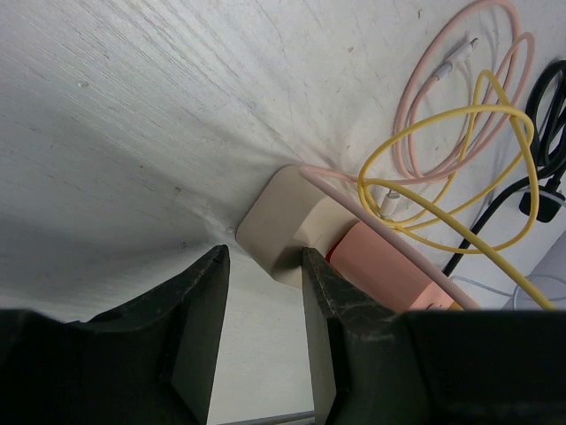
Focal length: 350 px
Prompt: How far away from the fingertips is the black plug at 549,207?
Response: About 39.7 cm.

